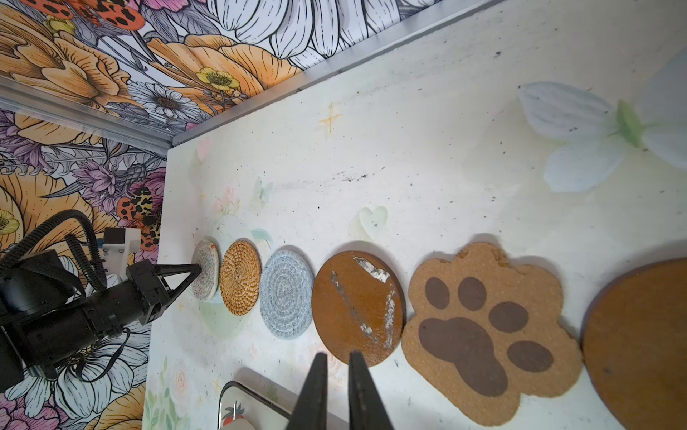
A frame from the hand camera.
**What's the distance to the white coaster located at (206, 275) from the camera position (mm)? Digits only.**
426

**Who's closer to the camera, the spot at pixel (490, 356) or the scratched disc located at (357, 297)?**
spot at pixel (490, 356)

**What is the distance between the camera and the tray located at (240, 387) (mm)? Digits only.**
337

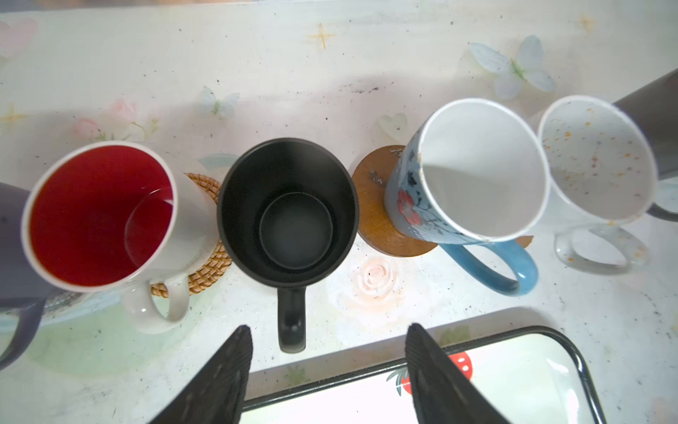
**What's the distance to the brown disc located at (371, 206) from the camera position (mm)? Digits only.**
236

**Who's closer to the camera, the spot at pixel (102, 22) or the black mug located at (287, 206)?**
black mug located at (287, 206)

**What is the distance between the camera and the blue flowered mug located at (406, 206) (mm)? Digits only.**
157

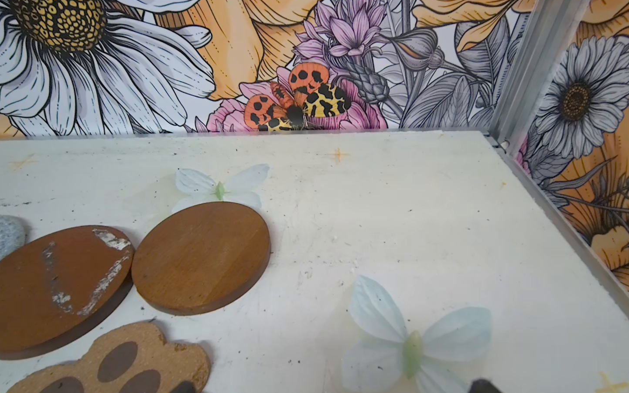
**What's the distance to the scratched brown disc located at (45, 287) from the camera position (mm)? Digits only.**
229

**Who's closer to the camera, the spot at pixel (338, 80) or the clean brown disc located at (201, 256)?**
clean brown disc located at (201, 256)

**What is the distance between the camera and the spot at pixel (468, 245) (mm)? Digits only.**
255

